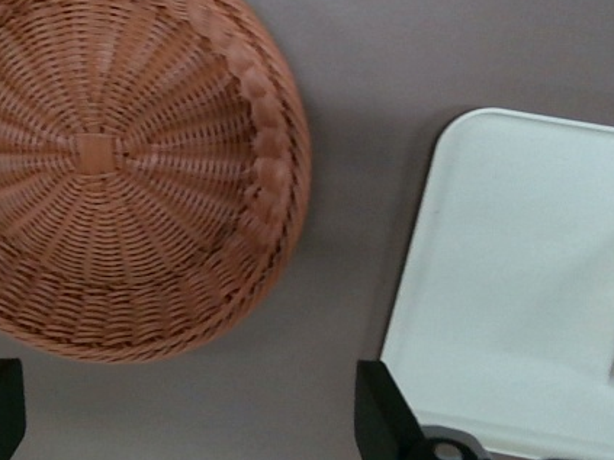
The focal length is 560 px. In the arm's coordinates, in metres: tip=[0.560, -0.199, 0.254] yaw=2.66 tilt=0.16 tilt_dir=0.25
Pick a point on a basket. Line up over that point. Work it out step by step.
Basket: pixel (92, 141)
Going straight down, the gripper lands at: (256, 171)
Error right in the picture ≈ -0.117 m
Error up in the picture ≈ 0.019 m
Picture right, in the arm's axes = (cos(yaw), sin(yaw)) = (cos(2.66), sin(2.66)) = (-0.886, 0.463)
Picture up, in the arm's axes = (-sin(yaw), cos(yaw)) = (-0.463, -0.886)
Move = error right × picture right + error up × picture up = -0.117 × (-0.886, 0.463) + 0.019 × (-0.463, -0.886) = (0.095, -0.071) m
New position = tip + move = (0.560, -0.199) + (0.095, -0.071) = (0.655, -0.270) m
Length of the move = √(0.095² + (-0.071)²) = 0.119 m
Lined up to begin with (within 0.02 m)? 0.119 ≥ 0.02, so no
